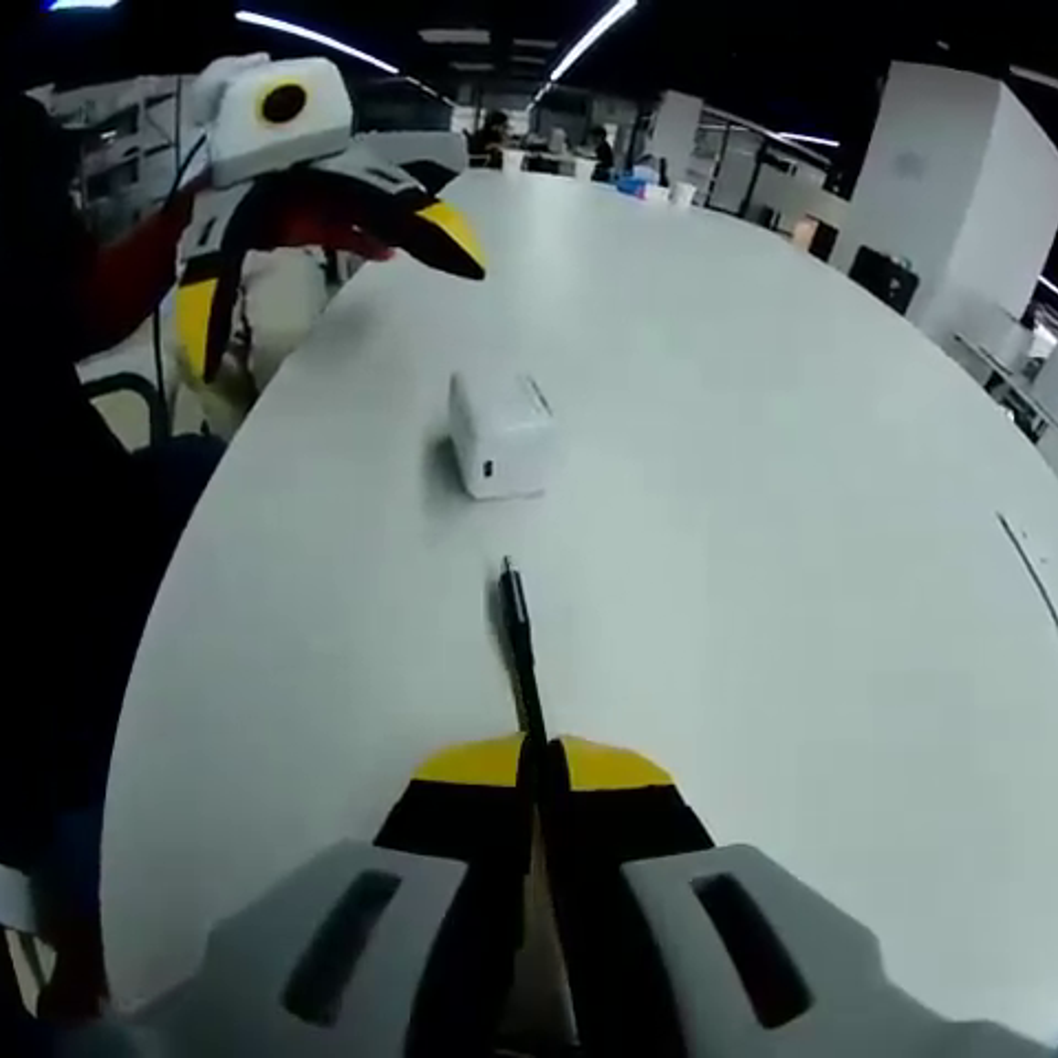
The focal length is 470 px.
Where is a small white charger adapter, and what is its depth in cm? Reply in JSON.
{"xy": [503, 428], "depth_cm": 16.1}
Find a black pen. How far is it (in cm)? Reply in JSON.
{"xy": [516, 640], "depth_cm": 13.8}
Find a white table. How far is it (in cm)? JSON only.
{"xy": [803, 508], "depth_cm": 21.6}
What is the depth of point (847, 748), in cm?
13.0
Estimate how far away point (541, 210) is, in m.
0.672
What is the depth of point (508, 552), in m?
0.170
